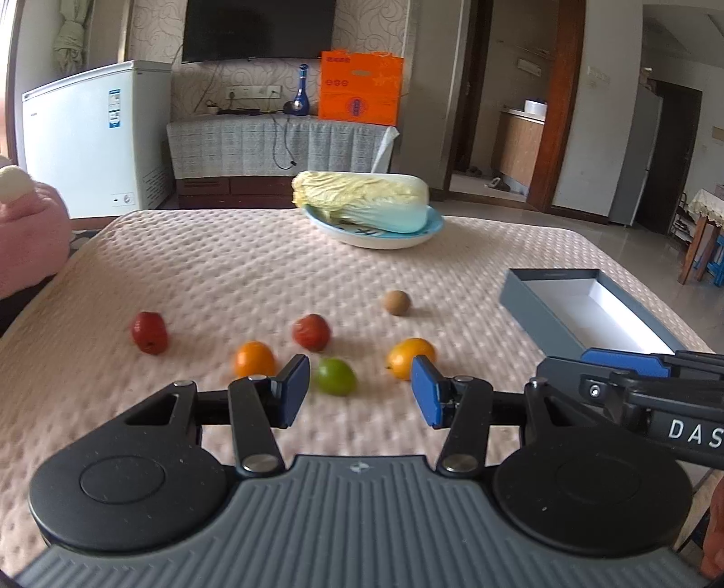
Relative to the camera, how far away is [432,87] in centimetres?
185.8

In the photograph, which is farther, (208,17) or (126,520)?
(208,17)

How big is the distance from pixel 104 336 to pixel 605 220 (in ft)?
11.80

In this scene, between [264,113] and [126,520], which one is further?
[264,113]

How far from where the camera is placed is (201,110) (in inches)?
69.34

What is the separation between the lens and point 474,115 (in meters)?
3.10

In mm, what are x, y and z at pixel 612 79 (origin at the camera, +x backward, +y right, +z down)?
(-1834, 2115, -1715)

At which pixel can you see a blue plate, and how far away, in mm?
(430, 229), 468 mm

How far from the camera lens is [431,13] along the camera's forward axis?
1.59 metres

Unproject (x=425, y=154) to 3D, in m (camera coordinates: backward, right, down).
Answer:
(-2.098, 0.428, -0.850)

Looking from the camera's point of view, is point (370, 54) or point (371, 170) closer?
point (370, 54)

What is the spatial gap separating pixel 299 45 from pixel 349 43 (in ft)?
1.02

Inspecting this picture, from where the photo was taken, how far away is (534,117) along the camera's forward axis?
2.59 m

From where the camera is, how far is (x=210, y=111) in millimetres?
1769

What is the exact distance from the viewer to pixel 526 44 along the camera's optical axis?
266.0 centimetres

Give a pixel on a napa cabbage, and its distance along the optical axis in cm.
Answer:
[362, 199], 44.8 cm

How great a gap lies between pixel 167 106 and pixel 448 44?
1777 millimetres

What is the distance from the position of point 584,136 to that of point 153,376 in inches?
119.64

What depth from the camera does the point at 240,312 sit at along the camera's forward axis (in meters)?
0.30
